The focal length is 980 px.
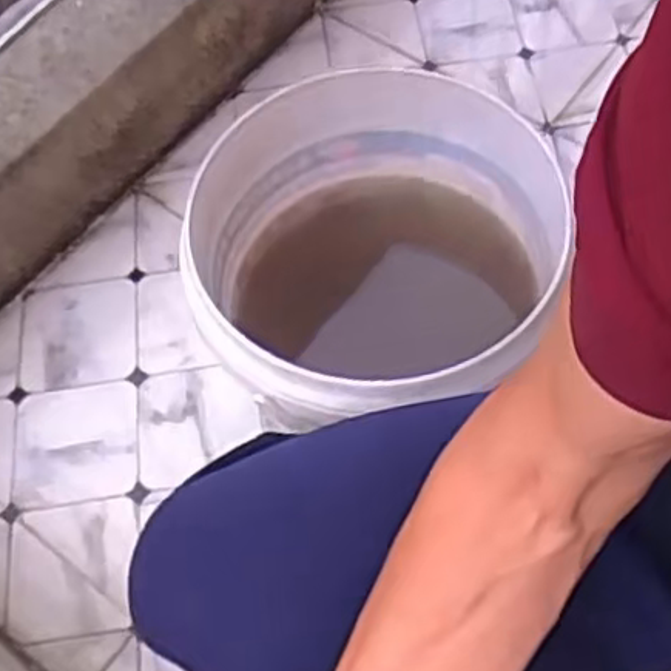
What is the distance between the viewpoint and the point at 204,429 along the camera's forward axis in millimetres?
860

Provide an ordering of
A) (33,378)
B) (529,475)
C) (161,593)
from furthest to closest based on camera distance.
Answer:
1. (33,378)
2. (161,593)
3. (529,475)

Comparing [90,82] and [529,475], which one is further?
[90,82]

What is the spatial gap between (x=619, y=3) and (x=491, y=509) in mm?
800

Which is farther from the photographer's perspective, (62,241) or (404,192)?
(62,241)

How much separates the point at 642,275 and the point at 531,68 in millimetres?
780

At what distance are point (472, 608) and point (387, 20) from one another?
777 mm

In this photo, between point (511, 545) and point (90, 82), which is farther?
point (90, 82)

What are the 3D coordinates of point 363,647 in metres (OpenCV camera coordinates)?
(0.012, 0.127, 0.420)

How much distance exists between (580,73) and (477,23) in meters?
0.126

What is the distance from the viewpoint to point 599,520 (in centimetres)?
39.2

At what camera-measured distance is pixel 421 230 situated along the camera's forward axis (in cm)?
89.7

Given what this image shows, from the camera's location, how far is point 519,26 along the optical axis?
100.9 cm

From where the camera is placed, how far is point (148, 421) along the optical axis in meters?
0.866

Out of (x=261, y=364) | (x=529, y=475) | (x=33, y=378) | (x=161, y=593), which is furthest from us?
(x=33, y=378)

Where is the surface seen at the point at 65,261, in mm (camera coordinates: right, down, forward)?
(-256, -71, 942)

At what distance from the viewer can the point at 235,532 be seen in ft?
1.845

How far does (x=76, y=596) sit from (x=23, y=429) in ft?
0.512

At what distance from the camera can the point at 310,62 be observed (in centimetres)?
101.4

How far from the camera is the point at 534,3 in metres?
1.025

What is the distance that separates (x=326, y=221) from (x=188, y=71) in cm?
21.6

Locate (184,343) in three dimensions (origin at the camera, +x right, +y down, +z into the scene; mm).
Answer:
(-135, 6, 894)

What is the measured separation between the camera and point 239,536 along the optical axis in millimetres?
562
